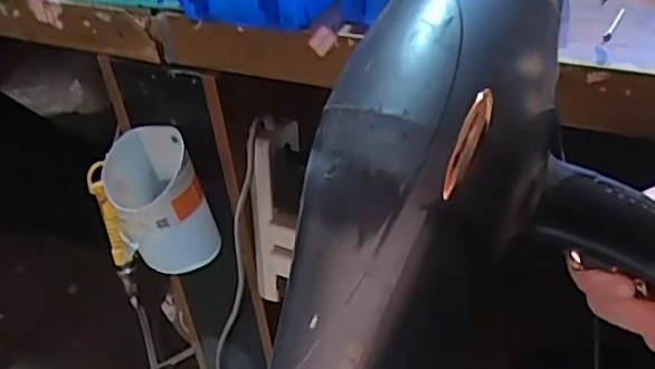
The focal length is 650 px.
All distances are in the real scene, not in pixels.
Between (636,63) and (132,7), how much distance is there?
456 millimetres

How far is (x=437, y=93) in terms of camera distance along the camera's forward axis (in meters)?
0.227

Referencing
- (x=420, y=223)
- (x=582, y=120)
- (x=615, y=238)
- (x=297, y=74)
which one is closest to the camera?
(x=420, y=223)

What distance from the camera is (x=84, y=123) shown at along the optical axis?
4.948 feet

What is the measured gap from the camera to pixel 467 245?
0.785 ft

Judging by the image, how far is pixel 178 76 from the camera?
662 millimetres

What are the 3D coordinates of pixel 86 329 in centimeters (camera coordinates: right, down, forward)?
(-51.2, 30.8, 138.1)

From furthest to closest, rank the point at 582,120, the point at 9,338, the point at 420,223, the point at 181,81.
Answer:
1. the point at 9,338
2. the point at 181,81
3. the point at 582,120
4. the point at 420,223

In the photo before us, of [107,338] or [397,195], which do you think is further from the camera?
[107,338]

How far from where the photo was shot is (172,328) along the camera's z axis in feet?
3.750

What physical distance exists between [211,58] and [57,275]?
3.007ft

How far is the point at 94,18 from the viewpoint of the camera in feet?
2.198

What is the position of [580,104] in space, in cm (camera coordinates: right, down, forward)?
(19.3, -6.1, 49.6)

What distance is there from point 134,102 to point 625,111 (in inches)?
19.05

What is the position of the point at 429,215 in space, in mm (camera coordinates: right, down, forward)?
(35, 11, 223)

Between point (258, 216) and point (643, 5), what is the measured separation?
44.1 centimetres

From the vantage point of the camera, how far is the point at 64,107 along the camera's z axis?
6.204 ft

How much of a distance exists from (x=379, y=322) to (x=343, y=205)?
4.4 cm

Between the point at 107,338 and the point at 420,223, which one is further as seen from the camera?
the point at 107,338

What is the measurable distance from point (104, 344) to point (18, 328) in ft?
0.577

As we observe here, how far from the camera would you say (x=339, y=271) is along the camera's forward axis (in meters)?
0.235

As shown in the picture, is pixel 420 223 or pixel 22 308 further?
pixel 22 308

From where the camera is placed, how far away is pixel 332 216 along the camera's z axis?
9.35 inches
